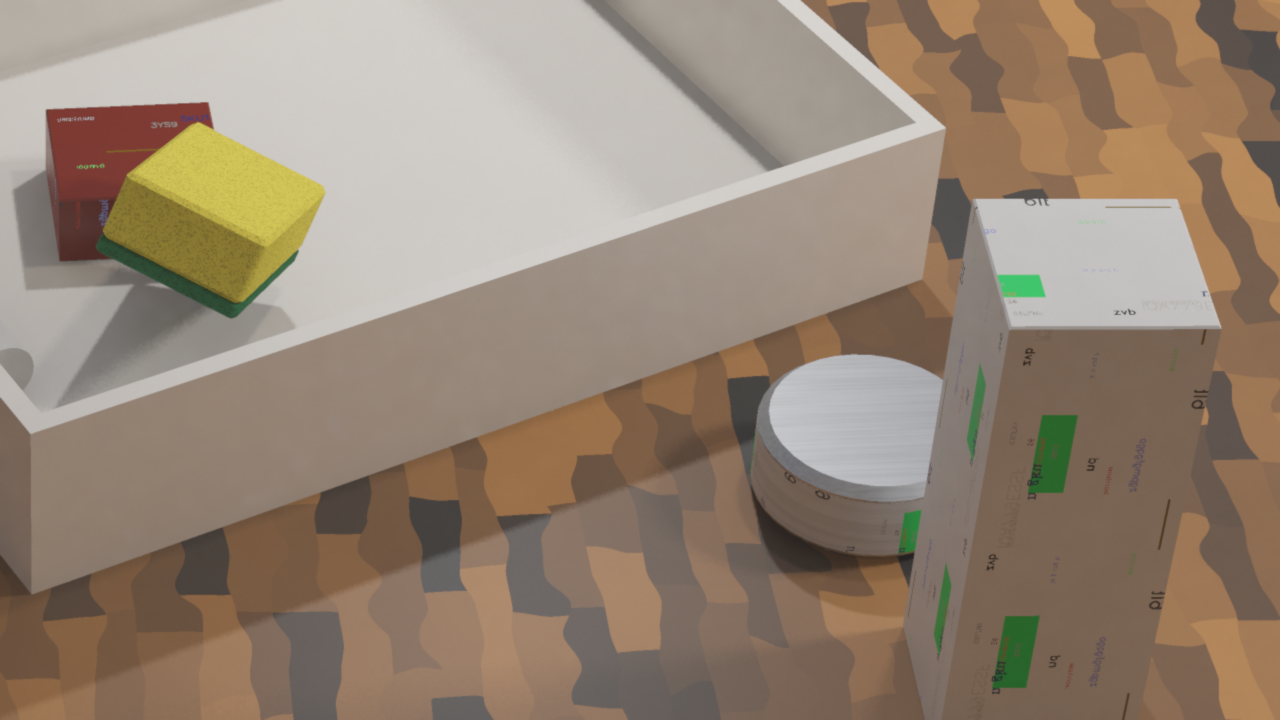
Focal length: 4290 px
1. What is the distance between the camera and the point at (12, 13)? Give it in centimeters.
Around 177 cm.
2. What's the depth to the sponge at (211, 219)? Give it in centimeters.
Around 158 cm.
3. what depth is the can at (847, 453) at
Give it in centimeters.
Around 159 cm.
4. Answer this for the image: the point at (657, 39) closer to the camera than the box at (1059, 459)? (yes/no)
No.
5. What's the camera depth reading for the point at (667, 69)? Give it in centimeters.
Around 183 cm.
